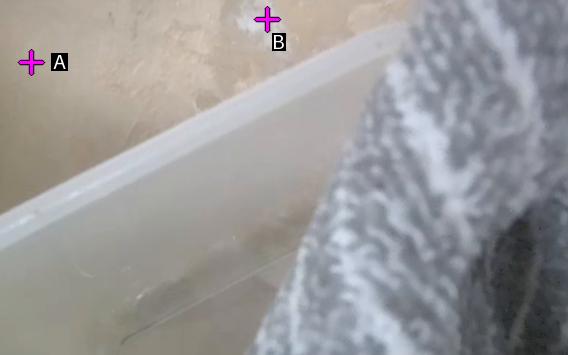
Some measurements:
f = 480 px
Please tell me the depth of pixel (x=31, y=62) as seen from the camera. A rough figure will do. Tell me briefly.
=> Roughly 19 centimetres from the viewpoint.
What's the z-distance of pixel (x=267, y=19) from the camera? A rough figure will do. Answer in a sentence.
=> I'd estimate 17 centimetres.
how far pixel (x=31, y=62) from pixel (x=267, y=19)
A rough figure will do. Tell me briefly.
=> About 9 centimetres.
